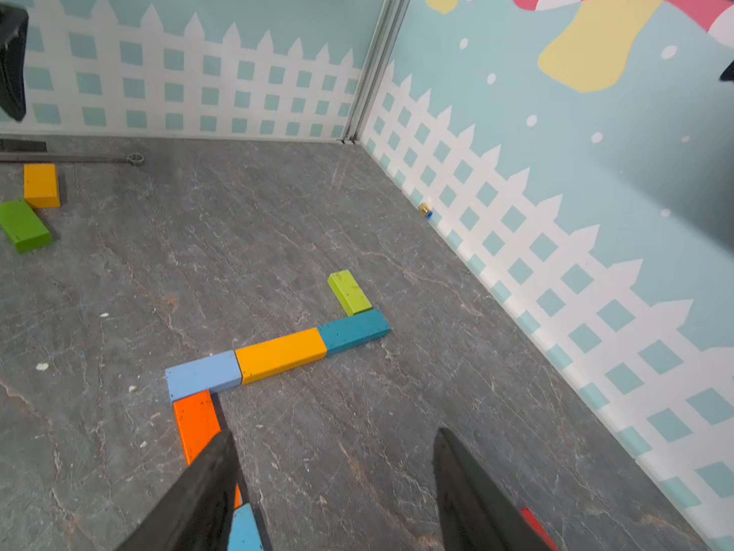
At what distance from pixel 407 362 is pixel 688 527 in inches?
13.42

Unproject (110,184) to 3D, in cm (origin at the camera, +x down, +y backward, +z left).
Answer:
(-11.1, -40.6, 33.6)

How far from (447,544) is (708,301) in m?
0.476

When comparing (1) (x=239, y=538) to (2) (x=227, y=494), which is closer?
(2) (x=227, y=494)

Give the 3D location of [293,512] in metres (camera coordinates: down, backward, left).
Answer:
(0.175, -0.269, 0.060)

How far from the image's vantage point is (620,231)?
1.500 ft

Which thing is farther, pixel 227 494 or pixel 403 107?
pixel 403 107

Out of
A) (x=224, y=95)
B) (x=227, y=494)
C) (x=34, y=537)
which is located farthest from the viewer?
(x=224, y=95)

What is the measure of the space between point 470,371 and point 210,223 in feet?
1.243

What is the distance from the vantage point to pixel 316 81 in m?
0.674

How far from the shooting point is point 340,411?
33.7cm

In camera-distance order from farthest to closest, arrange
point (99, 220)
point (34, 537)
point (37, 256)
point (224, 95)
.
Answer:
point (224, 95), point (99, 220), point (37, 256), point (34, 537)

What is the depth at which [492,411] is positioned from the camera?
40.8 centimetres

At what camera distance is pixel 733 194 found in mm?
382

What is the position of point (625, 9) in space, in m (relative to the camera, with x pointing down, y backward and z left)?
(-0.292, -0.418, -0.302)

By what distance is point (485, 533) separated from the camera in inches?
2.66

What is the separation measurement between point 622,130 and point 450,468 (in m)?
0.504

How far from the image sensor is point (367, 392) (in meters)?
0.361

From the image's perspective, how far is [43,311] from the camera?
0.283 meters

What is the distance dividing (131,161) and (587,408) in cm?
69.0

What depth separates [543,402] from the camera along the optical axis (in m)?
0.449

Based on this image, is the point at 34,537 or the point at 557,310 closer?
the point at 34,537

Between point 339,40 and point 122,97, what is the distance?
402 mm
